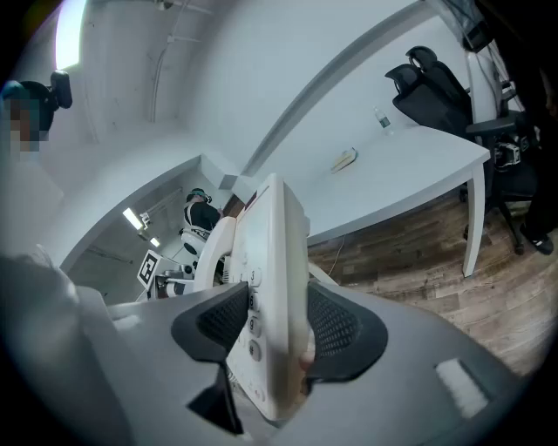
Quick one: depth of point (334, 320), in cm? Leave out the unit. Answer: 6.1
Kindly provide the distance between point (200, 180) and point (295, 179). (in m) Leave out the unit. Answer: 2.124
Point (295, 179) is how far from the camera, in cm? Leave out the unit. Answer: 163.8
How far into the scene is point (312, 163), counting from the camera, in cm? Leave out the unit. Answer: 138.9
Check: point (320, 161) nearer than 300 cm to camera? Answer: yes
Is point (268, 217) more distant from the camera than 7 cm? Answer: yes
